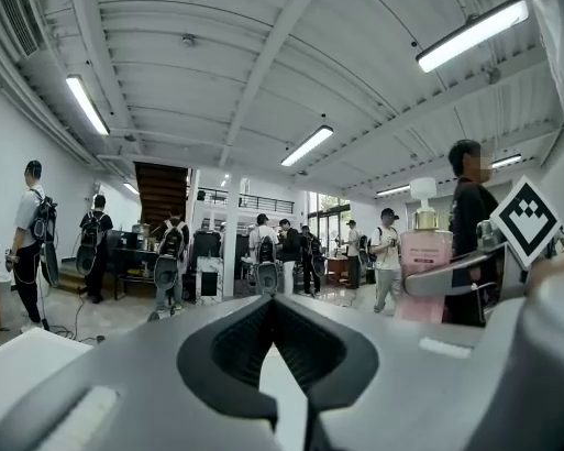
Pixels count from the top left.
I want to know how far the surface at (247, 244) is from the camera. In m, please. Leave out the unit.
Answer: 3.79
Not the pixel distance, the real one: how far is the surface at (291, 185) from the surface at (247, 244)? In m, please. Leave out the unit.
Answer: 1.89
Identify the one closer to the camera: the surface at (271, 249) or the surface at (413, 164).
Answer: surface at (271, 249)
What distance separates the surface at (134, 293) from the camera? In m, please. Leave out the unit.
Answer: 2.38
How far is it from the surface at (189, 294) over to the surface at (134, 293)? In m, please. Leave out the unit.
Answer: 1.09
